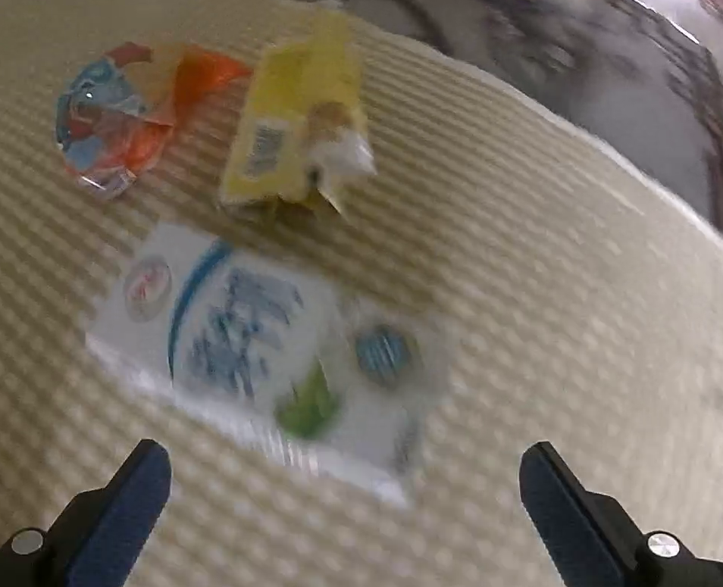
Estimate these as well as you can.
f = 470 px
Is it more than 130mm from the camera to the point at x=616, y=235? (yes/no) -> Yes.
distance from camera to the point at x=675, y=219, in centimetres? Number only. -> 23.4
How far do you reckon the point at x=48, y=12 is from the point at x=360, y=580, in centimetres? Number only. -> 42.1
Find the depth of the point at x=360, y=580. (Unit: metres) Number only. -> 0.136
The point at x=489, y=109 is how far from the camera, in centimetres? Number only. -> 24.7
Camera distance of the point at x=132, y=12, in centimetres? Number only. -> 26.7
